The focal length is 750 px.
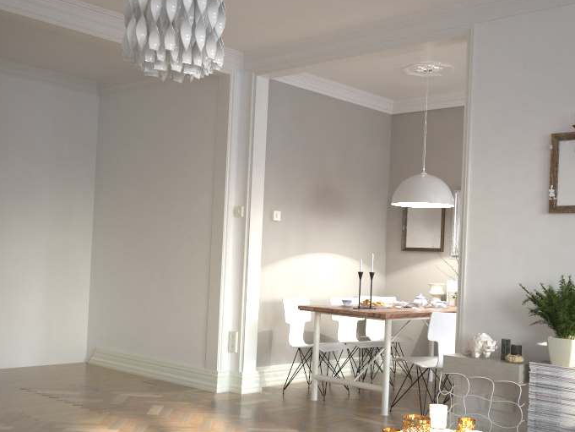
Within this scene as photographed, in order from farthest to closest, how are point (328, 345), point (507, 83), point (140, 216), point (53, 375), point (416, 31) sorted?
point (140, 216), point (53, 375), point (328, 345), point (416, 31), point (507, 83)

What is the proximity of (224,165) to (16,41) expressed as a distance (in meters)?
1.96

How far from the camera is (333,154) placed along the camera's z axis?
7182 millimetres

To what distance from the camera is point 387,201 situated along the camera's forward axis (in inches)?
308

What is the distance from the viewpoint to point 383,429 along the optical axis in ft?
7.74

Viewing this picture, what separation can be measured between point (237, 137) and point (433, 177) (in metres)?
1.67

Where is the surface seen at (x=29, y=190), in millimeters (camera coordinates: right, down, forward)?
(-2414, -236, 7047)

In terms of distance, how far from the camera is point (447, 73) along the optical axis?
21.5 feet

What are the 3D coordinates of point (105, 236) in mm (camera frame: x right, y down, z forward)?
(-1791, 201, 7361)

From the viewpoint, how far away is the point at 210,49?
2565mm

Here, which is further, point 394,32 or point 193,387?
point 193,387

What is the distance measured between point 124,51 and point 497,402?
3.14 meters

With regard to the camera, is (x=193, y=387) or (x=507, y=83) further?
(x=193, y=387)

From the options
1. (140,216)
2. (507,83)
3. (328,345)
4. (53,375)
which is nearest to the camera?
(507,83)

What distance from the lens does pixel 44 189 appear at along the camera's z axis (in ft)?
23.5

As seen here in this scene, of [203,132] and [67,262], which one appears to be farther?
[67,262]

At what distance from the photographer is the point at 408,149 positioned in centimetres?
770

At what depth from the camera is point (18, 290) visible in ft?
22.8

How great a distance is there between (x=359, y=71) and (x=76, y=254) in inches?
129

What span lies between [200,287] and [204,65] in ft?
12.8

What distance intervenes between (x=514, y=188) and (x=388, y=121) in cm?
339

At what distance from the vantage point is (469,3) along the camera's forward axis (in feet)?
15.7

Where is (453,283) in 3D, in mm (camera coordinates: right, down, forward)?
(1579, 642, 7079)
